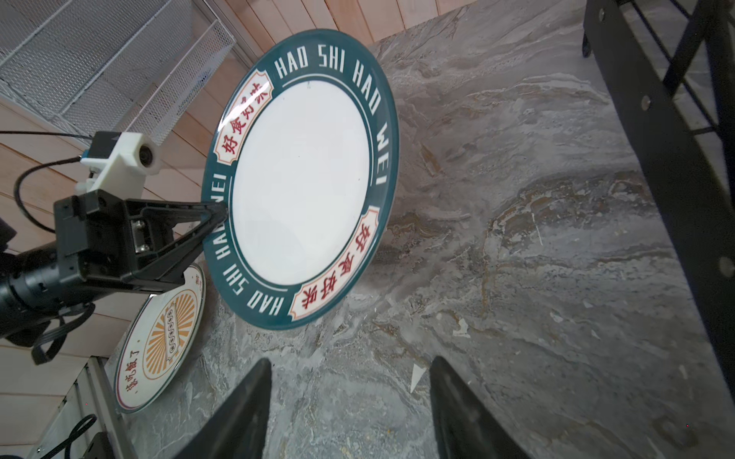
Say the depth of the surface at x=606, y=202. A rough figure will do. 19 centimetres.
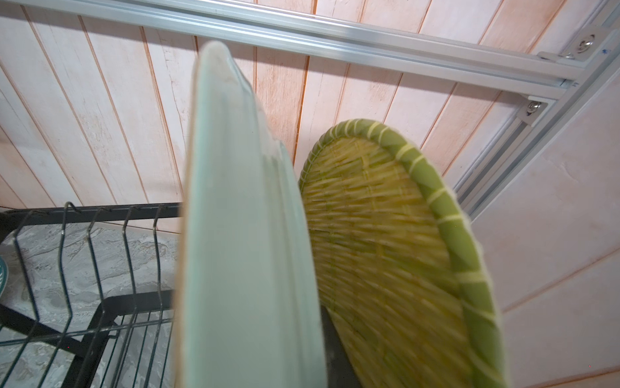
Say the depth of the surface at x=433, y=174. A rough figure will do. 7 centimetres.
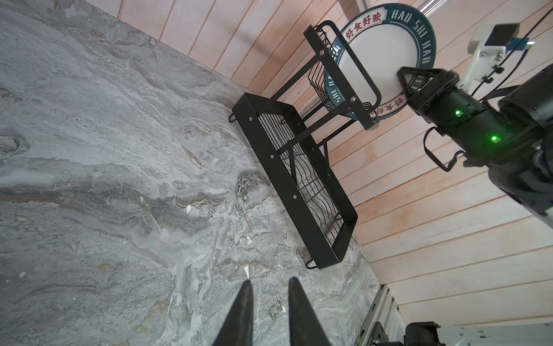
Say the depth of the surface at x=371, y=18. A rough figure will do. 39 centimetres.
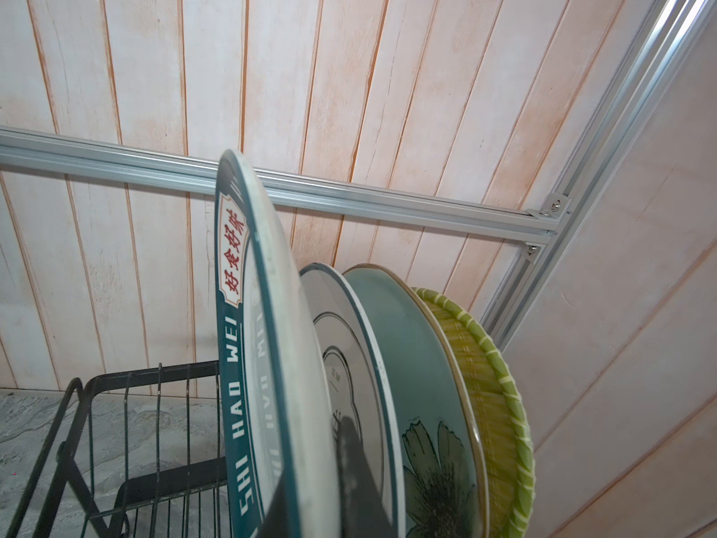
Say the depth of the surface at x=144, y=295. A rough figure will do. 41 centimetres.
